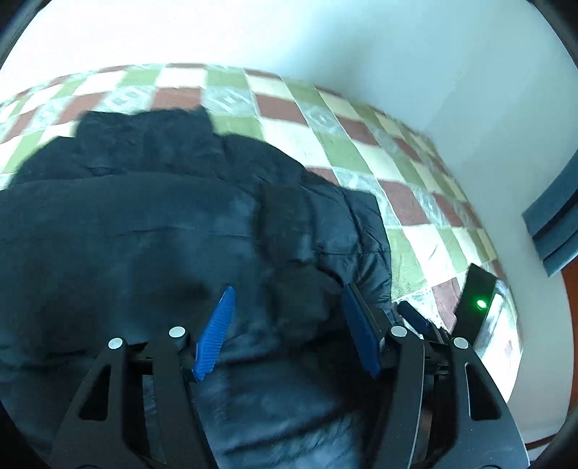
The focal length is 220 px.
line length the large black quilted jacket at column 152, row 231 to the spot at pixel column 252, row 123: 9.6 in.
direct distance the spot at pixel column 374, row 295–the spot at pixel column 461, row 264: 11.4 in.
depth of the large black quilted jacket at column 152, row 231: 6.3 in.
closer to camera (the spot at pixel column 252, row 123 vs the spot at pixel column 262, row 204): The spot at pixel column 262, row 204.
distance the spot at pixel column 262, row 204 to the spot at pixel column 382, row 75: 27.0 in.
the spot at pixel column 187, row 298 z distance from camera: 5.7 in.
